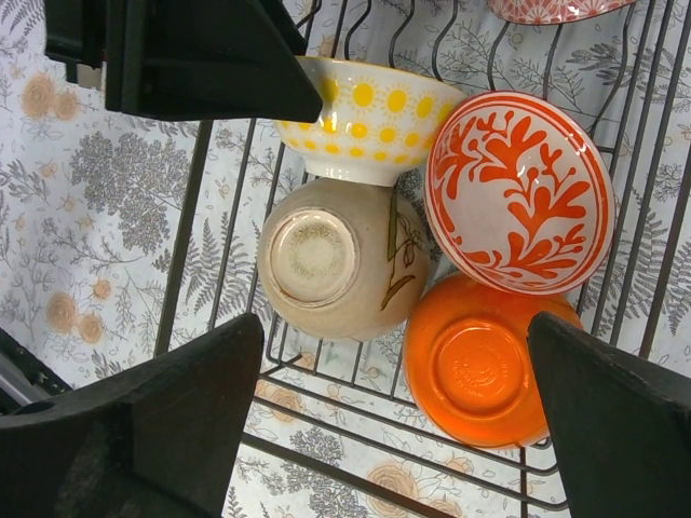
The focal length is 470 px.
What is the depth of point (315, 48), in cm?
37.6
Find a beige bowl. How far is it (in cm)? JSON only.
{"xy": [343, 261], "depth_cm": 26.8}
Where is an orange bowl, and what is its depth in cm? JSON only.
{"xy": [471, 378], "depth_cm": 25.5}
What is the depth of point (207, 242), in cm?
40.1
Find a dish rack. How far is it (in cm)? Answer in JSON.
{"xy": [661, 31], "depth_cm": 30.0}
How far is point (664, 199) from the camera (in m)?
0.299
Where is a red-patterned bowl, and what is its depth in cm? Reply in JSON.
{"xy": [518, 188], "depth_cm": 29.7}
